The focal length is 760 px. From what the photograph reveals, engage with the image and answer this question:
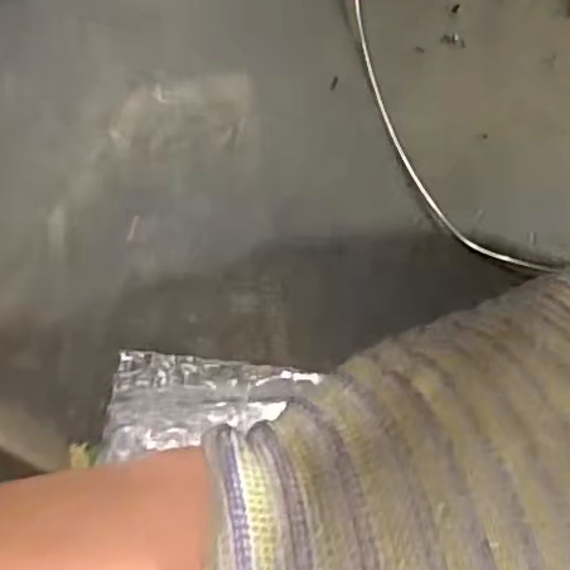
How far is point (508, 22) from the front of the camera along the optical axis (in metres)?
0.214

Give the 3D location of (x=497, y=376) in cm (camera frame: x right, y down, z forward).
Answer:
(4.3, 1.9, 15.3)

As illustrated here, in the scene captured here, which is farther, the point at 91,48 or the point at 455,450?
the point at 91,48

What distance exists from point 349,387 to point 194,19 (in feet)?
0.404

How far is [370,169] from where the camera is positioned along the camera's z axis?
21.4 centimetres

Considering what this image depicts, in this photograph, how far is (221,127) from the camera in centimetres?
22.1

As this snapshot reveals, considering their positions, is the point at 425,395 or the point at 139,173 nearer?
the point at 425,395

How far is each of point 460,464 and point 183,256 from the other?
0.351 feet

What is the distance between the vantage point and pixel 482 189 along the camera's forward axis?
210mm

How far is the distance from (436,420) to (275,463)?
33 mm

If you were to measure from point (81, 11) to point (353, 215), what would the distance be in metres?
0.103

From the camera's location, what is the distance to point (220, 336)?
216 millimetres

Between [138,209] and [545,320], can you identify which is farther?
[138,209]

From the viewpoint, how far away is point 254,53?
221mm

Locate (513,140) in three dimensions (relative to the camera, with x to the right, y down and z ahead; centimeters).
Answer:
(6.6, -4.2, 21.0)

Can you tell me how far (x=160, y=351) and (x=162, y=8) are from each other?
3.96 inches

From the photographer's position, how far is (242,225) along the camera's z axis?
0.219 metres

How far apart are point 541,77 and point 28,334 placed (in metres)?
0.163

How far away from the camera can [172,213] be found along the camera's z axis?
0.728ft

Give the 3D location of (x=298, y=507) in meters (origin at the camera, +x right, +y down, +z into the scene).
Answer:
(0.003, 0.041, 0.149)

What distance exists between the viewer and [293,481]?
15.4cm
